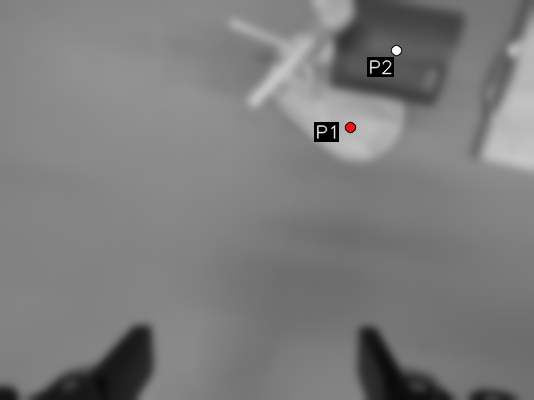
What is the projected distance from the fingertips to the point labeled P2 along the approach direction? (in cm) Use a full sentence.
Looking down the gripper's axis, the fingertips are behind the point labeled P2 by 11.8 centimeters.
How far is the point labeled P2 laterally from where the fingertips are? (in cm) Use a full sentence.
Lining my fingers up with the point labeled P2 takes a sideways move of 10.1 centimeters right.
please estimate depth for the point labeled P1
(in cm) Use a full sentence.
The range from the camera to the point labeled P1 is 53.2 centimeters.
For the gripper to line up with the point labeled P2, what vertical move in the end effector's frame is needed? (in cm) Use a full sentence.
To line the gripper up with the point labeled P2 in its own frame, it must move 17.9 centimeters up.
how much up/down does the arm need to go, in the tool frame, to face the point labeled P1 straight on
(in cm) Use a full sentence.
The gripper's vertical error to the point labeled P1, expressed in its own frame, is 16.3 centimeters up.
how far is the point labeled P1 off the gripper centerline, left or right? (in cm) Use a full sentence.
To be in line with the point labeled P1, the fingertips should slide 12.1 centimeters right.
